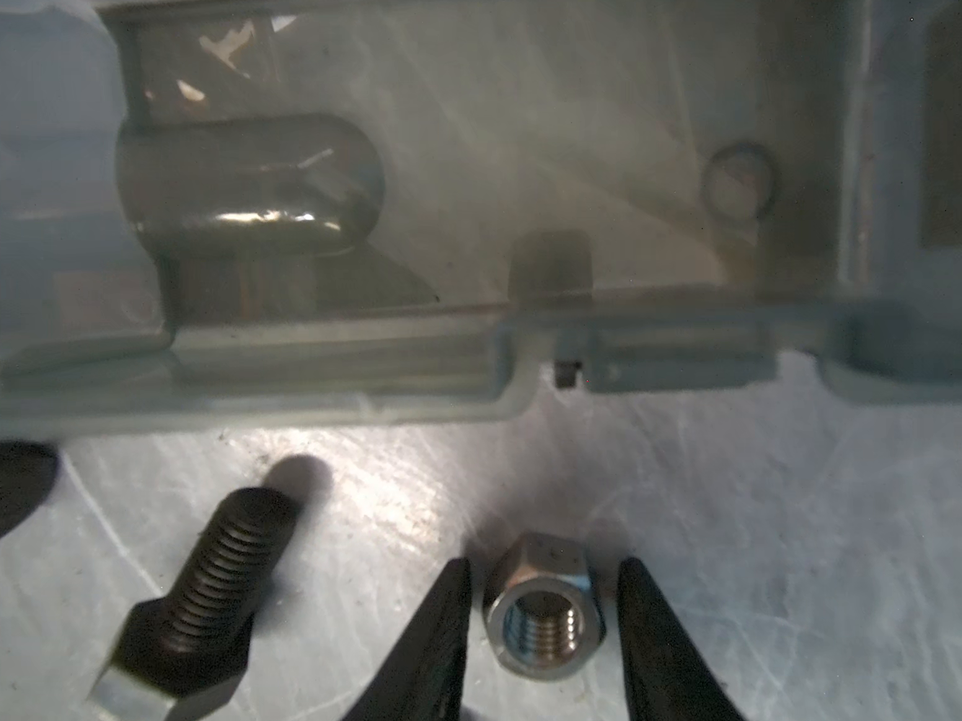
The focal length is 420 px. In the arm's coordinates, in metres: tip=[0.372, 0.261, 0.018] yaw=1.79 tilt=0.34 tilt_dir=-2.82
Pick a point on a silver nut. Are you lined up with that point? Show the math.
Silver nut: pixel (542, 616)
Spot straight below the gripper: (538, 581)
Offset right in the picture ≈ 0.001 m
Offset up in the picture ≈ -0.006 m
Picture right, in the arm's axes = (cos(yaw), sin(yaw)) = (cos(1.79), sin(1.79)) = (-0.217, 0.976)
Picture up, in the arm's axes = (-sin(yaw), cos(yaw)) = (-0.976, -0.217)
Move = offset right × picture right + offset up × picture up = 0.001 × (-0.217, 0.976) + (-0.006) × (-0.976, -0.217) = (0.006, 0.002) m
New position = tip + move = (0.372, 0.261) + (0.006, 0.002) = (0.378, 0.263) m
Length of the move = √(0.006² + 0.002²) = 0.006 m
Lined up (within 0.02 m)? 0.006 < 0.02, so yes
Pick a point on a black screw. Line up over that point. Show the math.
Black screw: pixel (213, 594)
Spot straight below the gripper: (538, 581)
Offset right in the picture ≈ -0.066 m
Offset up in the picture ≈ 0.004 m
Picture right, in the arm's axes = (cos(yaw), sin(yaw)) = (cos(1.79), sin(1.79)) = (-0.217, 0.976)
Picture up, in the arm's axes = (-sin(yaw), cos(yaw)) = (-0.976, -0.217)
Move = offset right × picture right + offset up × picture up = -0.066 × (-0.217, 0.976) + 0.004 × (-0.976, -0.217) = (0.010, -0.065) m
New position = tip + move = (0.372, 0.261) + (0.010, -0.065) = (0.382, 0.196) m
Length of the move = √(0.010² + (-0.065)²) = 0.066 m
Lined up before moving (within 0.02 m)? 0.066 ≥ 0.02, so no
